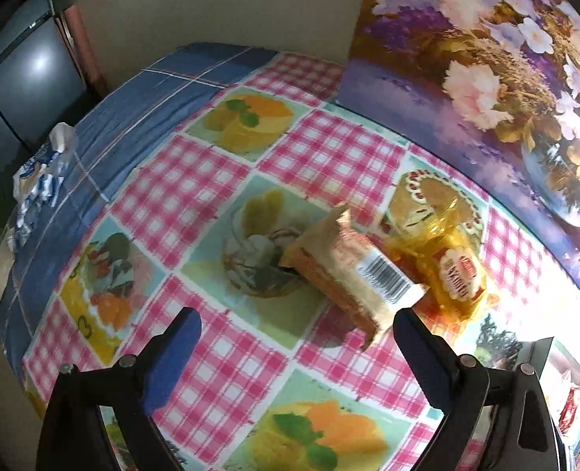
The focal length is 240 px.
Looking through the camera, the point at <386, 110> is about 24 centimeters away.
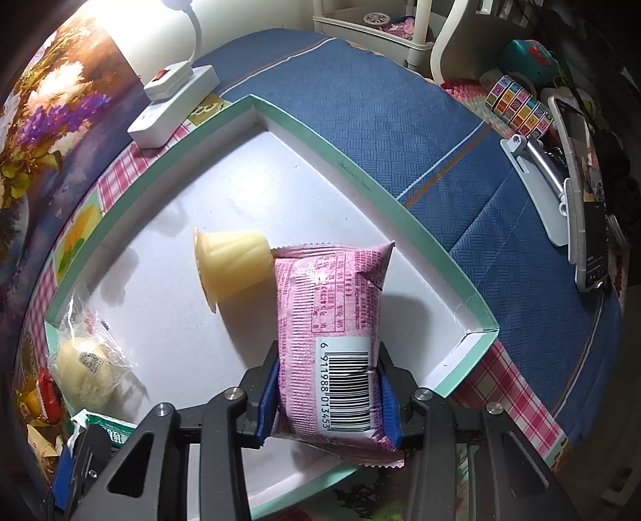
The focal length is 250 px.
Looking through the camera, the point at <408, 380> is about 8 centimeters away.
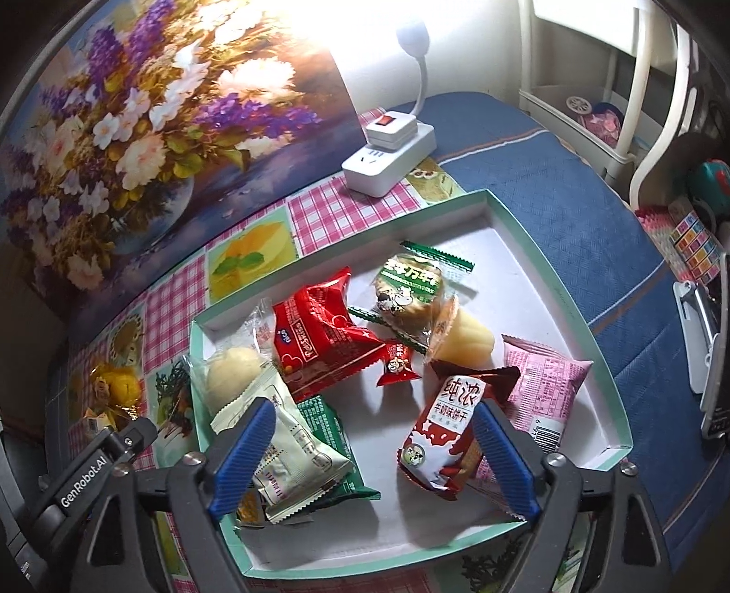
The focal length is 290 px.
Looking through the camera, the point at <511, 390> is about 14 centimeters away.
